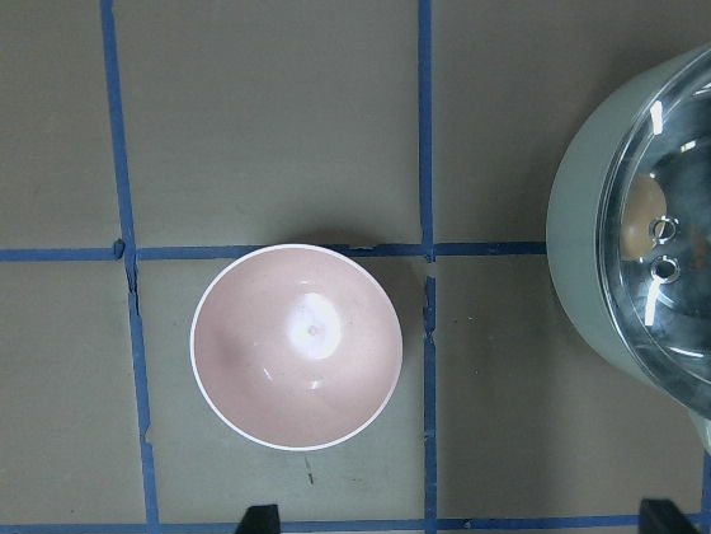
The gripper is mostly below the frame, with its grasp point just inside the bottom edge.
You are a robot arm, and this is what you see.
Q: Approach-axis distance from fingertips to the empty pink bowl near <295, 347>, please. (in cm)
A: 31.1
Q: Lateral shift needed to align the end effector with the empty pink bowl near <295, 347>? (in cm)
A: left: 10.4
